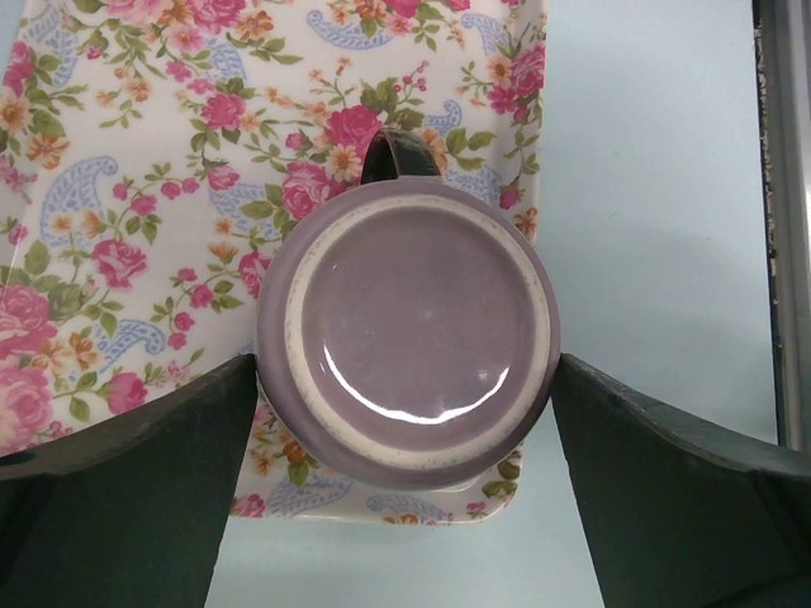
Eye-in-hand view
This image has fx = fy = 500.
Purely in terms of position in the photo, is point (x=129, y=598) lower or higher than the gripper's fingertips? lower
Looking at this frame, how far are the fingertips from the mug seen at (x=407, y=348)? 25 mm
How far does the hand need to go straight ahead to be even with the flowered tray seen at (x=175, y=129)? 104 mm
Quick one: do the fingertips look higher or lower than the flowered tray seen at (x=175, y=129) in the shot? lower
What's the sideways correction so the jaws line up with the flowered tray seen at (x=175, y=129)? 94 mm to the left
